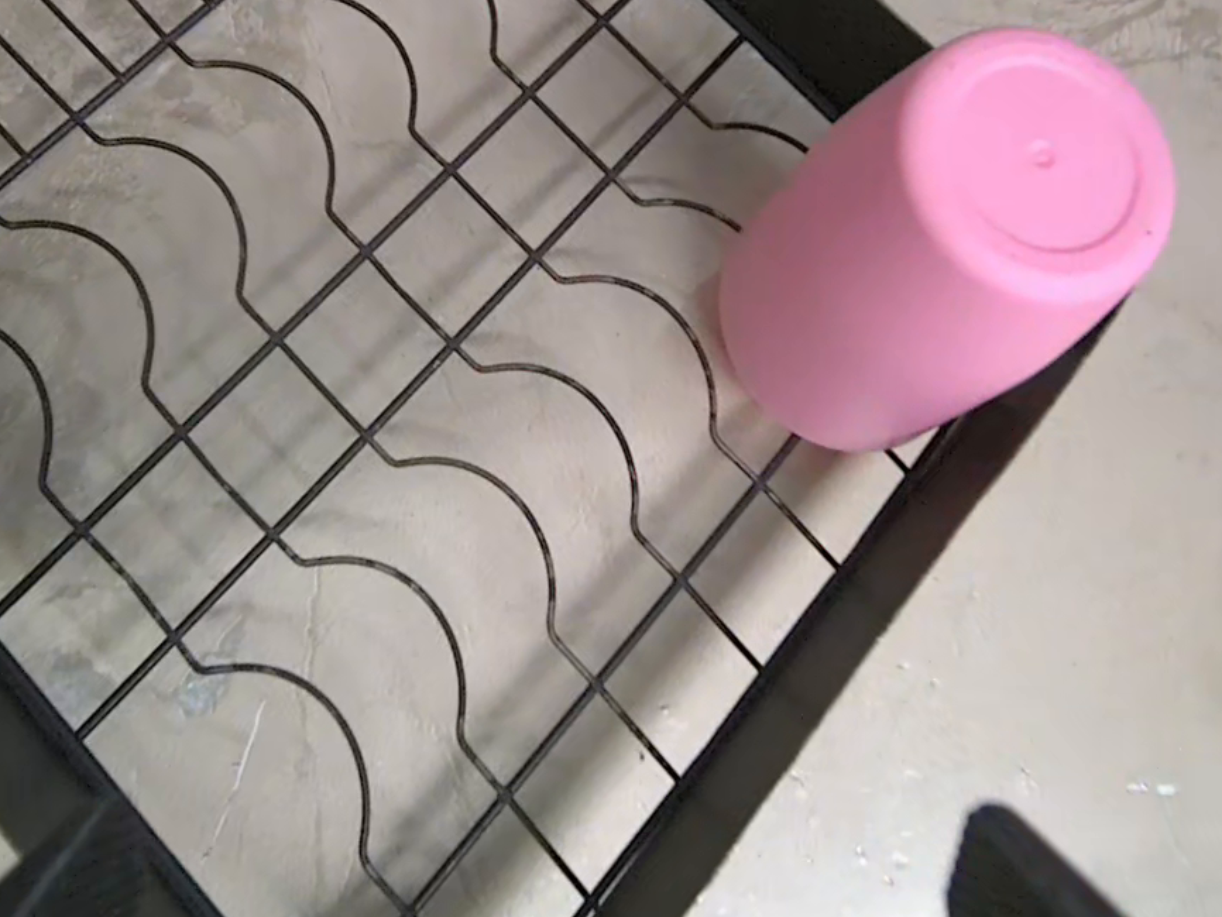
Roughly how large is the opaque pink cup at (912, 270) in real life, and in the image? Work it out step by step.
Physical span ≈ 11.8 cm
Opposite edges: (760, 402), (1128, 83)
Span in pixels = √((1128 - 760)² + (402 - 83)²) = 487 px
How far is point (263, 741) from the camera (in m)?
0.26
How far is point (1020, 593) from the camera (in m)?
0.30
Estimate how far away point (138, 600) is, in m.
0.26
